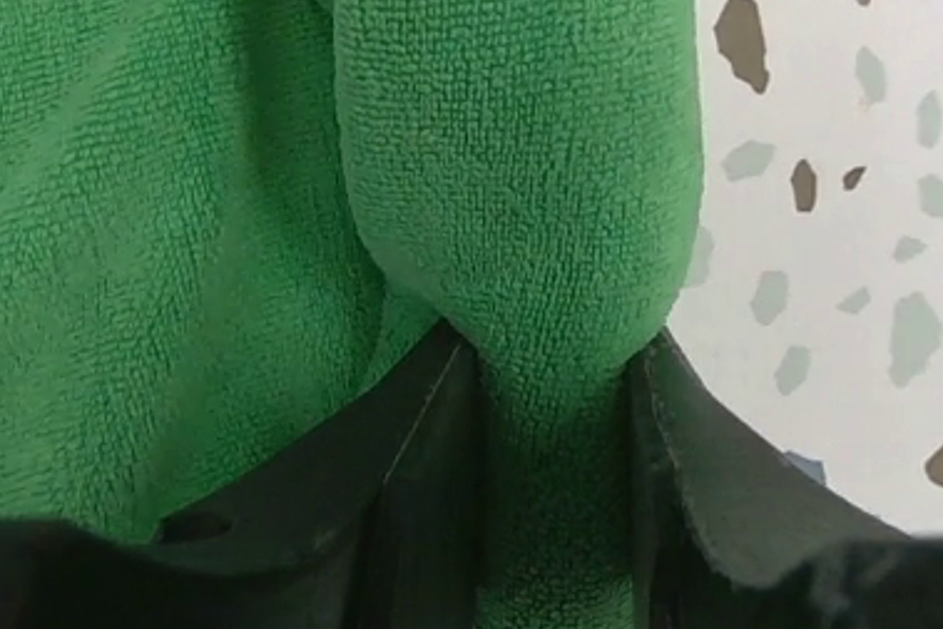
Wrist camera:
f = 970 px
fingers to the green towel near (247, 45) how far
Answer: 0.061 metres
